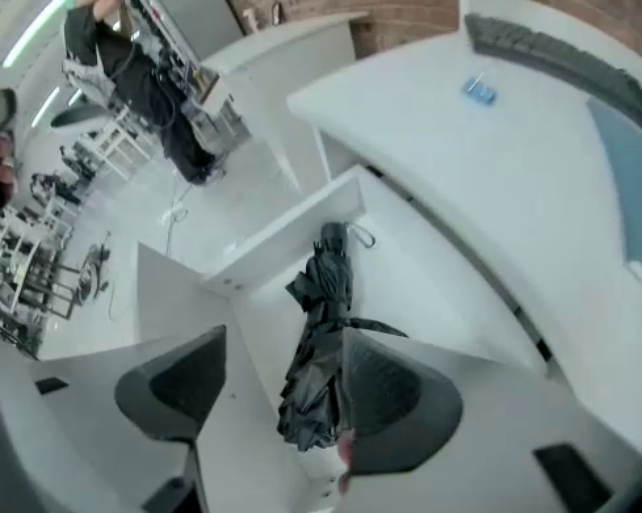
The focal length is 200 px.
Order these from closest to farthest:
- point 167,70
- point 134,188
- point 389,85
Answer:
point 389,85, point 167,70, point 134,188

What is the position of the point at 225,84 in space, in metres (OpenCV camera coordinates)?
(-0.605, -1.150, 0.935)

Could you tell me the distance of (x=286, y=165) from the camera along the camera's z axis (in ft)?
3.155

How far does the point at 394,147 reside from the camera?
12.3 cm

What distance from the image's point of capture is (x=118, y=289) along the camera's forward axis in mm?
1118

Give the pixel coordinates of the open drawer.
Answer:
(272, 239)

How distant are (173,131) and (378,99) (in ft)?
4.463

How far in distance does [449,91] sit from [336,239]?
0.210 meters

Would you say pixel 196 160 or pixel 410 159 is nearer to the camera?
pixel 410 159

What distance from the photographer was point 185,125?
3.061 ft

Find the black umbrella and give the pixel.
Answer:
(319, 324)

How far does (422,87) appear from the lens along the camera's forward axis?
0.471 ft

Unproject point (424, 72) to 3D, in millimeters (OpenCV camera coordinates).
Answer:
(121, -189, 153)

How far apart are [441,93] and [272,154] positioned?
143.1cm

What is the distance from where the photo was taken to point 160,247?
3.940 feet

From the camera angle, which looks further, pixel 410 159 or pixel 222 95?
pixel 222 95

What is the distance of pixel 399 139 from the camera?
125mm

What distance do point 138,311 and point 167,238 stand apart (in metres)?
1.457

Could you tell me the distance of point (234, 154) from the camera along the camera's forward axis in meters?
1.452
